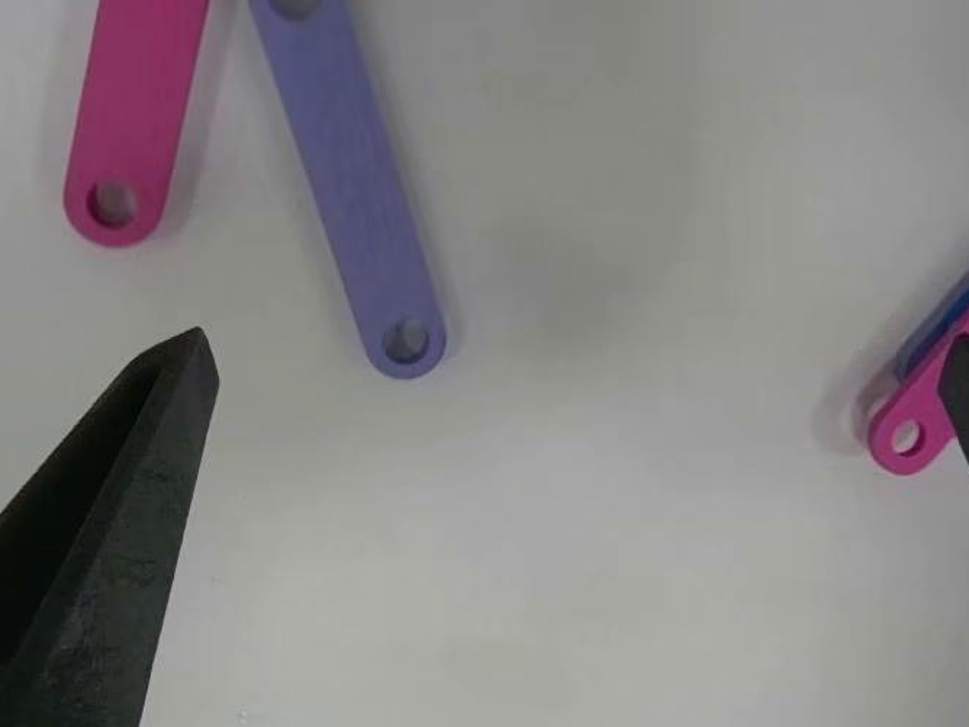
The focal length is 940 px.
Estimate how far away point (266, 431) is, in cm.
20.4
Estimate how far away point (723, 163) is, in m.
0.215
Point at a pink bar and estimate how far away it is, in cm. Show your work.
Position in the image: (142, 66)
Endpoints: (89, 53), (193, 73)
Span in pixels = sqrt((193 - 89)^2 + (73 - 53)^2) = 106 px
Actual span: about 1.9 cm
Depth = focal length * actual span / span in pixels = 940 * 1.9 / 106 = 16.8 cm
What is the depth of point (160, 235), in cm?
19.0
